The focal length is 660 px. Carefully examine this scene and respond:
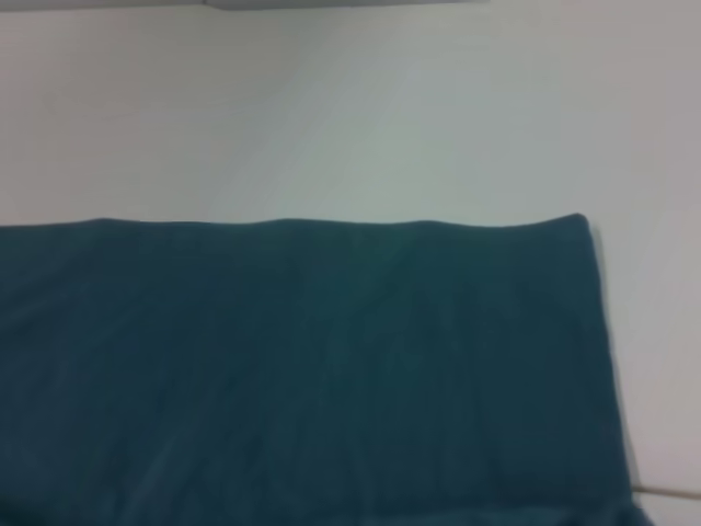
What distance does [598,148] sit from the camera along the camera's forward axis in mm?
512

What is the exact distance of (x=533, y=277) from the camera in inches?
16.41

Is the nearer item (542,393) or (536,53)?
(542,393)

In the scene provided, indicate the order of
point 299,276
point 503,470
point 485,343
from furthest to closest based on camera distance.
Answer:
point 299,276 → point 485,343 → point 503,470

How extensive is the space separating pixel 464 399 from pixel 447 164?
224mm

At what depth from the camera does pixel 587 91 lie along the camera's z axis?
22.59 inches

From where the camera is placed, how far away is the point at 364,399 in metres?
0.36

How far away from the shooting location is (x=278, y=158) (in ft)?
1.84

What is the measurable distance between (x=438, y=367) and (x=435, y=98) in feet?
1.02

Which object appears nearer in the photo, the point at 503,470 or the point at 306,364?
the point at 503,470

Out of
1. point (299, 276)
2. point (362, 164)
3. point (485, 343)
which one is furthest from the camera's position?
point (362, 164)

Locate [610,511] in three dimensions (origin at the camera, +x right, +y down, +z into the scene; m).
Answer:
(0.114, 0.110, 0.301)

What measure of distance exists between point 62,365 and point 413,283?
8.77 inches

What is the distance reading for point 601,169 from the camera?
1.612 feet

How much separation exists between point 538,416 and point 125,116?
1.626 ft

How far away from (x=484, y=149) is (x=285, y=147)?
0.17m

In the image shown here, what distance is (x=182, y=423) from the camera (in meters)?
0.37

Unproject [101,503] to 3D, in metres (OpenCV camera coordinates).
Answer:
(-0.128, 0.119, 0.335)

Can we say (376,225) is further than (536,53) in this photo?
No

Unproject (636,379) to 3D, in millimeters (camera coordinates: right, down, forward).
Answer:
(147, 60, 352)

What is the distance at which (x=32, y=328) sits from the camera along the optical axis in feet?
1.44

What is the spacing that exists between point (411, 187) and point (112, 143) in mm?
292

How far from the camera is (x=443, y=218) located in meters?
0.47
